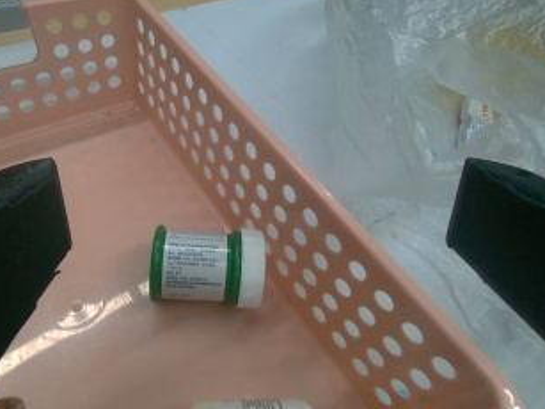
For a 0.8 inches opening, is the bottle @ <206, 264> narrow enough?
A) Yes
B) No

B)

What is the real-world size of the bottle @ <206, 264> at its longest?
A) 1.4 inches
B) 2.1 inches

B)

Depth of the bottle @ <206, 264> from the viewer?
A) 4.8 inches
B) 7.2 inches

B)

